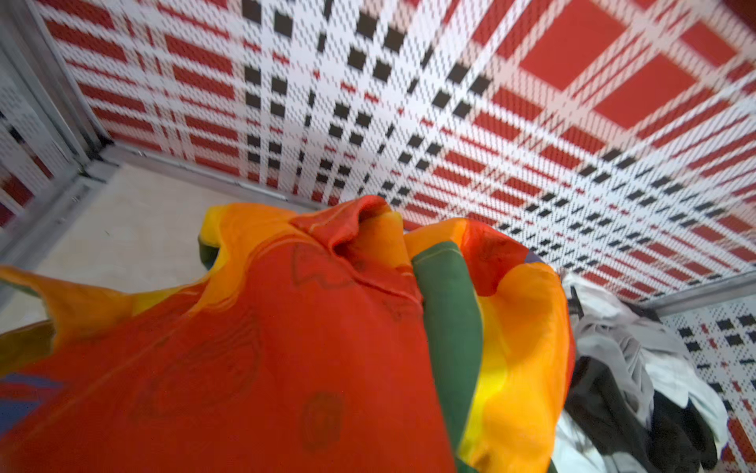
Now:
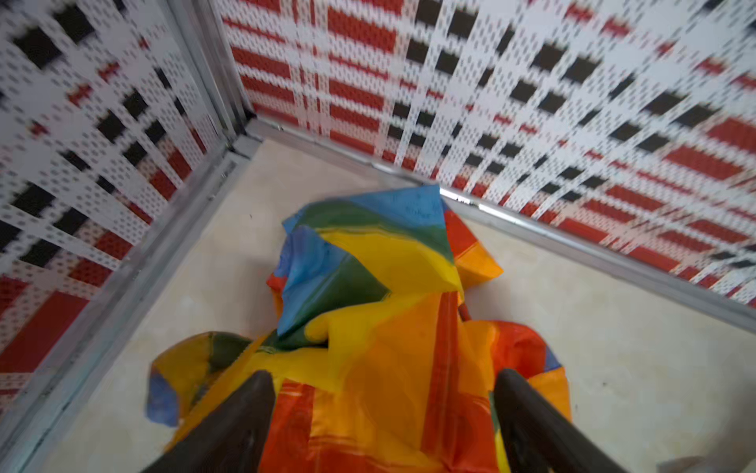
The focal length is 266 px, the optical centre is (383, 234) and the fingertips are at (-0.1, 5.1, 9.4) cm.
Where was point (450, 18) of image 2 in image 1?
[270, 81]
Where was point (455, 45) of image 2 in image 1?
[279, 98]
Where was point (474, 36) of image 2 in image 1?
[290, 94]
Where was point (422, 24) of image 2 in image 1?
[251, 83]
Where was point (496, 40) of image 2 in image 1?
[306, 98]
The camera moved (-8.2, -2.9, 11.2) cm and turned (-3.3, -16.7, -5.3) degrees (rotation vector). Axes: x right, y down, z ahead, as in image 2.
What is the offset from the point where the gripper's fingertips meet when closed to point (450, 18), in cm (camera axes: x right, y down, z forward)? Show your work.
Match in image 1: (270, 81)
Lens distortion: small
Without the rotation = (270, 81) rotated by (3.3, 16.7, 5.3) degrees = (366, 65)
Shift in x = 366 - 450 = -84 px
Pixels from centre = 366 - 383 = -17 px
Depth = (focal length · move right - pixels from centre · move ahead) / shift = (266 · (-8.2) - (-17) · 11.2) / (-84) = (-2181.2 - (-190.4)) / (-84) = -1990.8 / (-84) = 23.7 cm
Right of the camera ≈ 6.0 cm
Down from the camera ≈ -18.0 cm
From the fingertips = (right, down, depth) - fingertips = (6.0, -18.0, 23.7) - (-0.1, 5.1, 9.4) = (6.1, -23.1, 14.3) cm
Between the fingers? no
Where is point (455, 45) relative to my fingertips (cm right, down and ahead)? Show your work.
Match in image 1: (279, 98)
Lens distortion: small
Without the rotation = (279, 98) rotated by (3.3, 16.7, 5.3) degrees = (372, 82)
Shift in x = 372 - 455 = -83 px
Pixels from centre = 372 - 383 = -11 px
Depth = (focal length · move right - pixels from centre · move ahead) / shift = (266 · (-8.2) - (-11) · 11.2) / (-83) = (-2181.2 - (-123.2)) / (-83) = -2058 / (-83) = 24.8 cm
Right of the camera ≈ 6.7 cm
Down from the camera ≈ -16.5 cm
From the fingertips = (right, down, depth) - fingertips = (6.7, -16.5, 24.8) - (-0.1, 5.1, 9.4) = (6.8, -21.6, 15.4) cm
Between the fingers? no
